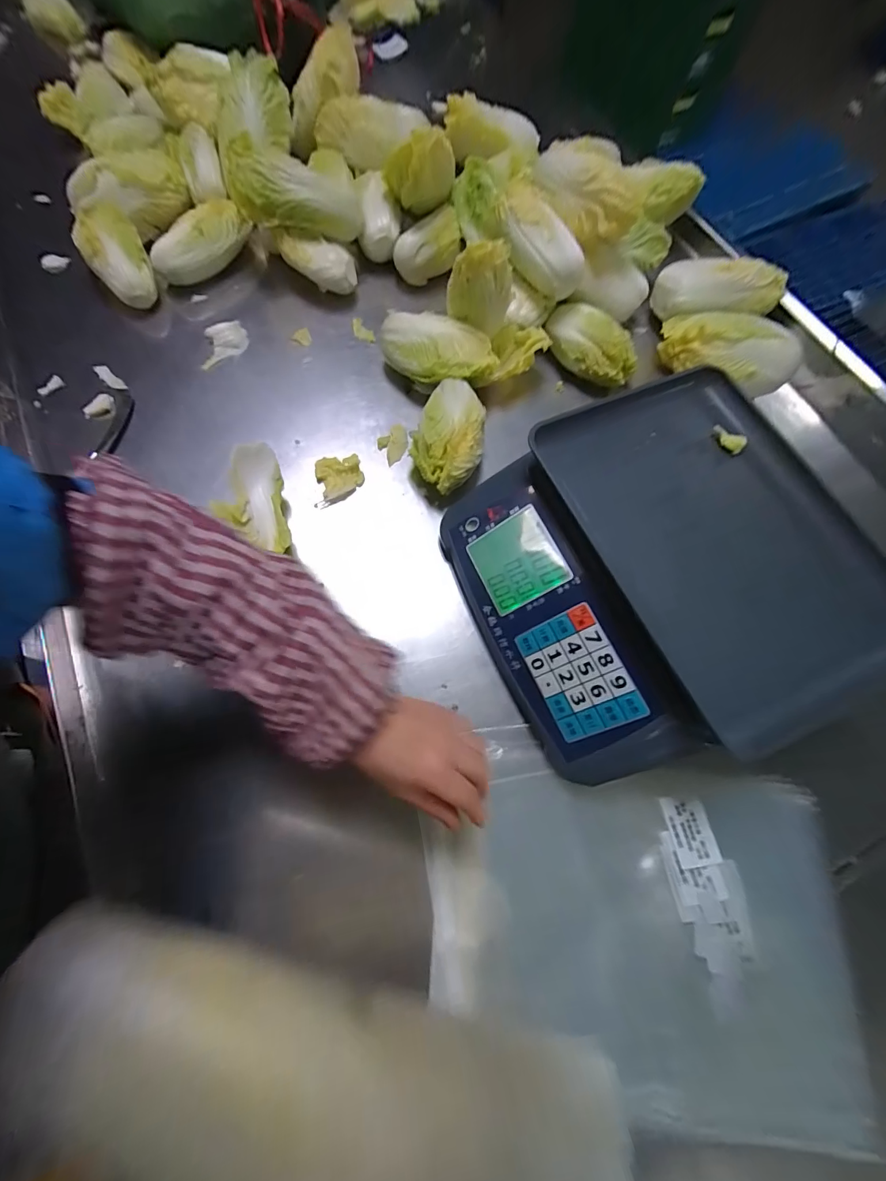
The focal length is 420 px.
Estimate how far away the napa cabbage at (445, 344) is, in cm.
58.1
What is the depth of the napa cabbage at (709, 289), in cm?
62.3
